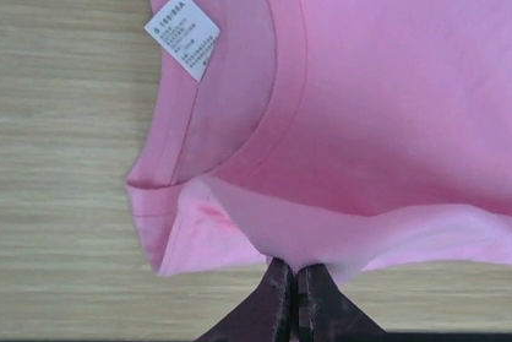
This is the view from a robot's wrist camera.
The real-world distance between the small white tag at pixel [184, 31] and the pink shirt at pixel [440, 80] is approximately 6.3 in.
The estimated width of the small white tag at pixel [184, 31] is 1.4 in.
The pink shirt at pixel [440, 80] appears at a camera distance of 12.1 in.
